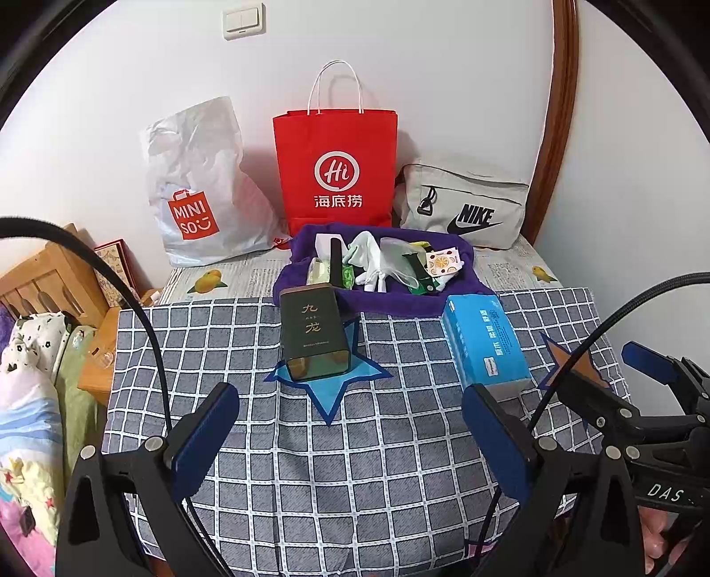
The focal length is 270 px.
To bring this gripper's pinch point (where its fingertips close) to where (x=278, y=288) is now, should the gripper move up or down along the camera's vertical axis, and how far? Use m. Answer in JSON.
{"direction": "up", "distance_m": 0.064}

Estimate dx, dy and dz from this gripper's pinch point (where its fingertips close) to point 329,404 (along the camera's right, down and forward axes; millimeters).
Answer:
(-26, 88, 203)

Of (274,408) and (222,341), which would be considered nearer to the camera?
(274,408)

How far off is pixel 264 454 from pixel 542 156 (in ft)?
3.120

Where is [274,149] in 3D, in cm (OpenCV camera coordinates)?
(-17.3, -36.3, 53.4)

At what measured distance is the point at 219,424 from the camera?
3.46 inches

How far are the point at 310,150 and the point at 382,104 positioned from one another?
0.225 m

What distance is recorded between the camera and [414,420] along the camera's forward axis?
0.314 m

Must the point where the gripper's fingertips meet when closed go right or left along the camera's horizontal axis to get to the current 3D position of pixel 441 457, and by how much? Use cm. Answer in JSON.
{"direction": "right", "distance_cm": 11.1}

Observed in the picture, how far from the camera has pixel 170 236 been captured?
44.6 centimetres

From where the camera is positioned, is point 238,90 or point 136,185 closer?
point 238,90

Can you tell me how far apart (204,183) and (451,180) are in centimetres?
48.4

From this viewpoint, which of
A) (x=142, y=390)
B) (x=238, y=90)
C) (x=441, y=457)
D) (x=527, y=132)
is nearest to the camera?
(x=441, y=457)

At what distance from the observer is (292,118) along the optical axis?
1.292ft

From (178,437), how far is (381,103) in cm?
66.2

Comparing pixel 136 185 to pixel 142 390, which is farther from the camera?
pixel 136 185

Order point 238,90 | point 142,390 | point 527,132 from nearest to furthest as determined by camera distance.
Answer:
point 142,390, point 238,90, point 527,132

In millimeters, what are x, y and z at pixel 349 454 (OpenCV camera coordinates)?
(-1, 171, 286)

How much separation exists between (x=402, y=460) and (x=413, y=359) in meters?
0.147

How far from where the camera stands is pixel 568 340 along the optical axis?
0.395 meters

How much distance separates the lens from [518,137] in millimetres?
540

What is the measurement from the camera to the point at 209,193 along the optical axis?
388mm

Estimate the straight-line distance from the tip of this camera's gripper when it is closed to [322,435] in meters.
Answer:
0.210

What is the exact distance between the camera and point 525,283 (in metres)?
0.502

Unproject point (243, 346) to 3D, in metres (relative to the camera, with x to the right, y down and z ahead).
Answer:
(-0.159, 0.058, 0.384)

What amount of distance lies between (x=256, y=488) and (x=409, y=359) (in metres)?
0.269

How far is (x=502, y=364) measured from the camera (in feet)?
1.000
